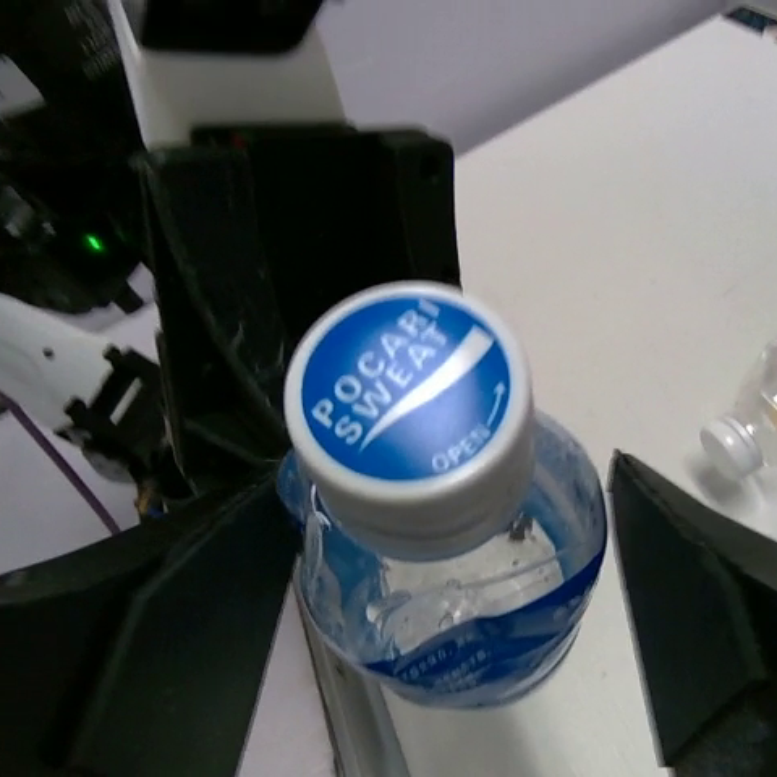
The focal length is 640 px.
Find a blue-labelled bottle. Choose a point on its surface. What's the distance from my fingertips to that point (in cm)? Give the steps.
Where the fingertips would meet: pixel (457, 469), depth ~ 14.9 cm
Blue-labelled bottle: pixel (449, 505), depth ~ 7.9 cm
Ahead = object depth - fingertip depth = 7.9 - 14.9 = -7.0 cm
Right of the fingertips ~ 0.2 cm
Down from the fingertips ~ -0.3 cm
Total distance = sqrt(ahead**2 + right**2 + down**2) = sqrt((-7.0)**2 + 0.2**2 + (-0.3)**2) = 7.0 cm
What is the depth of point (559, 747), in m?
0.372
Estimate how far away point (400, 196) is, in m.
0.183
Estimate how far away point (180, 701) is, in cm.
8.9
